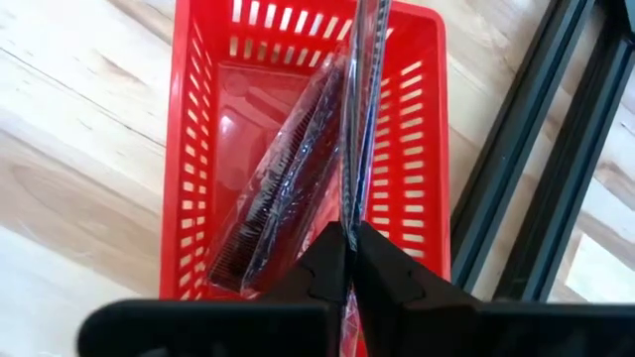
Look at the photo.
<question>Looking at this photo, what's the depth of the red basket seen at <236, 131>?
A) 3.1 in
B) 6.6 in</question>
<answer>B</answer>
<question>Looking at this photo, what's the depth of the wrapped comb seen at <283, 193>?
A) 5.9 in
B) 1.5 in
C) 11.7 in
D) 2.9 in</question>
<answer>A</answer>
<question>Looking at this photo, what's the depth of the surface at <283, 212>?
A) 3.0 in
B) 5.9 in</question>
<answer>B</answer>
<question>Looking at this photo, what's the depth of the surface at <289, 35>?
A) 5.9 in
B) 8.6 in
C) 12.6 in
D) 4.0 in</question>
<answer>A</answer>
<question>Looking at this photo, what's the depth of the surface at <54, 106>?
A) 5.8 in
B) 12.8 in
C) 8.6 in
D) 19.0 in</question>
<answer>A</answer>
<question>Looking at this photo, what's the depth of the surface at <274, 139>?
A) 3.1 in
B) 6.8 in
C) 4.6 in</question>
<answer>B</answer>
<question>Check if the surface at <46, 123> is closer to camera than the surface at <169, 164>.
A) Yes
B) No</question>
<answer>B</answer>
